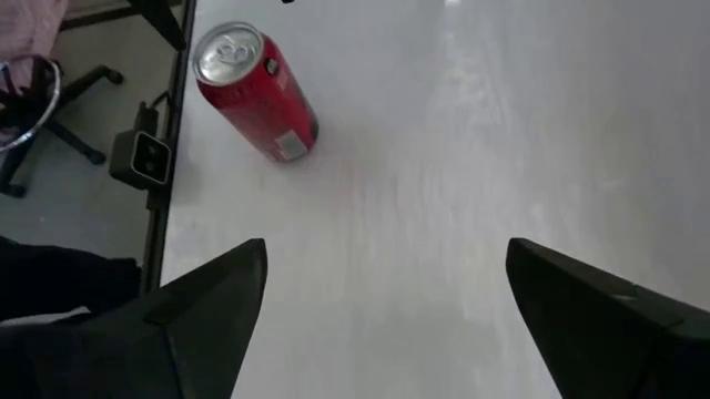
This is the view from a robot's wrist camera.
Question: How far do the arm's fingertips sit from the canned beverage?
Answer: The canned beverage is 188 millimeters away.

